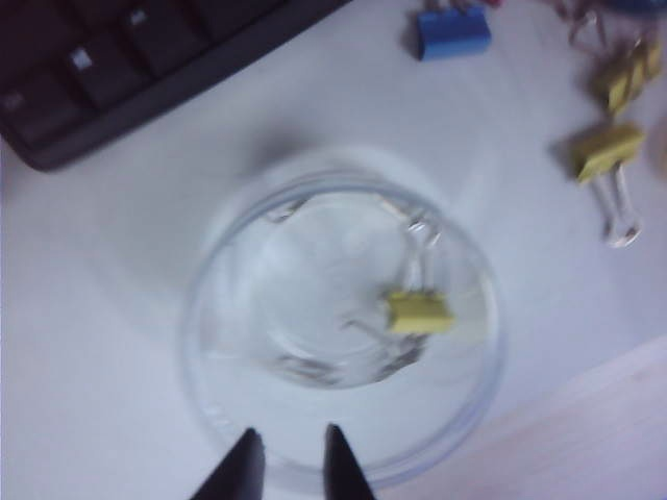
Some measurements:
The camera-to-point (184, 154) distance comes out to 18.8 cm.
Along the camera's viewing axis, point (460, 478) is 23.0 cm out.
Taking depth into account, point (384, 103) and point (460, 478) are 17.8 cm apart.
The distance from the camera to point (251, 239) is 19.7 cm.
